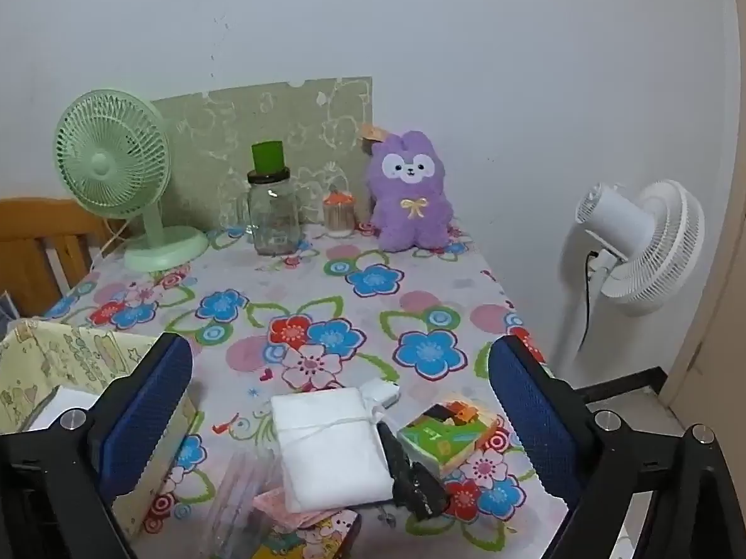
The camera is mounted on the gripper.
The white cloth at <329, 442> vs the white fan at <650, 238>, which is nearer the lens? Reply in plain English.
Closer: the white cloth
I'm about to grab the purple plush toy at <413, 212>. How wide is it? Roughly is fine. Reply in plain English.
About 12 cm.
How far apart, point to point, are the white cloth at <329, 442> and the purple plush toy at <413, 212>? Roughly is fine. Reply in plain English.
Around 45 cm.
